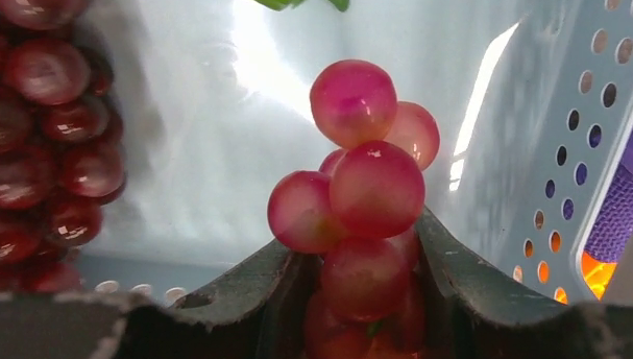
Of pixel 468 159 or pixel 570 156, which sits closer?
pixel 570 156

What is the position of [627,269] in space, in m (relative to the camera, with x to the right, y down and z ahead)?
(0.091, 0.027, 0.122)

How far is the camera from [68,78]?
0.149 m

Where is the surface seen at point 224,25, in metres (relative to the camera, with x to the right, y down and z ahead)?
(-0.035, -0.059, 0.175)

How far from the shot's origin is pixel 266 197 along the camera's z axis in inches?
8.24

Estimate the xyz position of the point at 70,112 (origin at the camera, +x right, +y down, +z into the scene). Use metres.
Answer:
(-0.082, -0.023, 0.162)

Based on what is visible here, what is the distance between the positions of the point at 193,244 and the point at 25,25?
0.115 metres

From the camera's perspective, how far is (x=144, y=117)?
0.196 metres

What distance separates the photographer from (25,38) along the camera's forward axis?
150mm

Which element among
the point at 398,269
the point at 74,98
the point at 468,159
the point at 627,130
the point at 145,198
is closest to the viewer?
the point at 398,269

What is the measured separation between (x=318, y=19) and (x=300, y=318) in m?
0.117

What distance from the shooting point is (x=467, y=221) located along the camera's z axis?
0.203 meters

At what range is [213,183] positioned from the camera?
8.19 inches

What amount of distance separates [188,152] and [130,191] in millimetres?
34

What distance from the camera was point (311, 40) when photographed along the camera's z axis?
174 mm

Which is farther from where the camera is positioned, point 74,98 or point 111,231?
point 111,231

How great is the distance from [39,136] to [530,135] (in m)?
0.183

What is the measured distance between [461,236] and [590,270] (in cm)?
5.6

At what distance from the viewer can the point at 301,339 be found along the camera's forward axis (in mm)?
95

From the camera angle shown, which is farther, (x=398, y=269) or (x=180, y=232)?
(x=180, y=232)

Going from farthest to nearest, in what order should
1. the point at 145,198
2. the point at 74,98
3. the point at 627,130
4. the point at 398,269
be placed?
the point at 145,198 > the point at 74,98 > the point at 627,130 > the point at 398,269

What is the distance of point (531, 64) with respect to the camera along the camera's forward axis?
168mm

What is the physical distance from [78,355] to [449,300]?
2.14 inches
